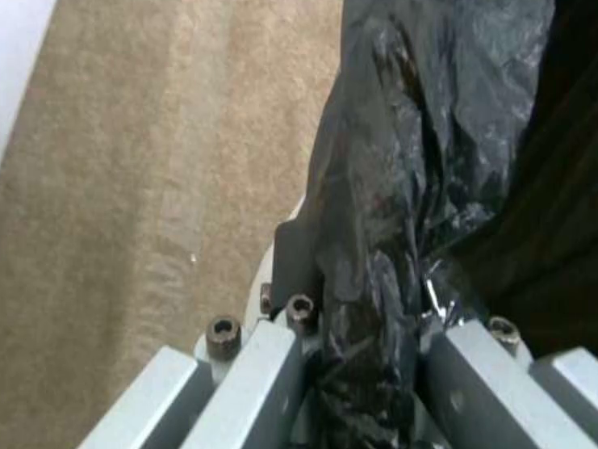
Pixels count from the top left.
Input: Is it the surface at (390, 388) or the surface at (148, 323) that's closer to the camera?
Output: The surface at (390, 388), it seems.
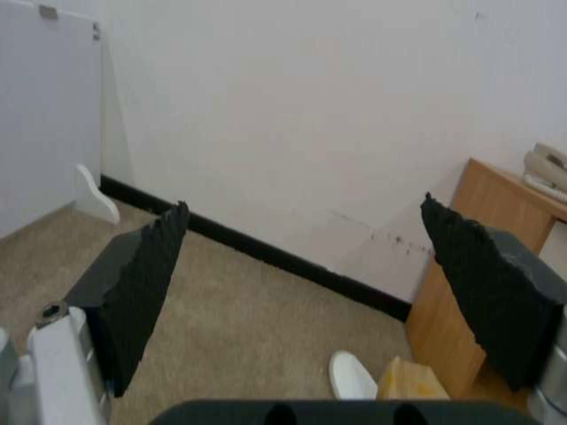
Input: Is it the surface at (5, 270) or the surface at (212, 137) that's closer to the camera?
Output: The surface at (5, 270), it seems.
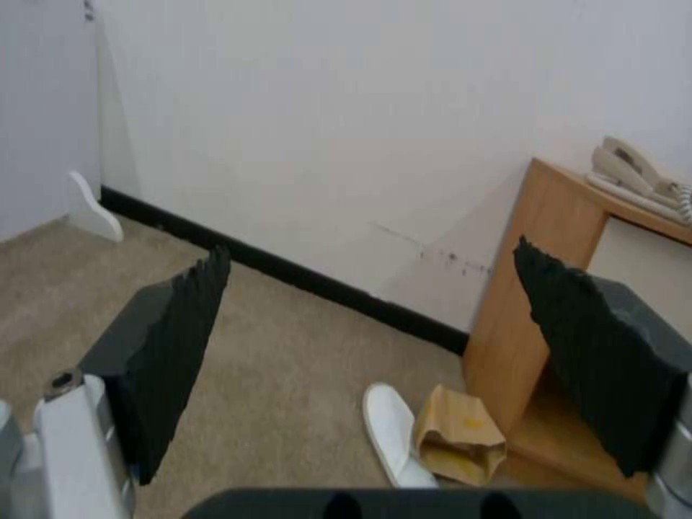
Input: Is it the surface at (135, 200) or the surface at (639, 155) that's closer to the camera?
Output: The surface at (639, 155), it seems.
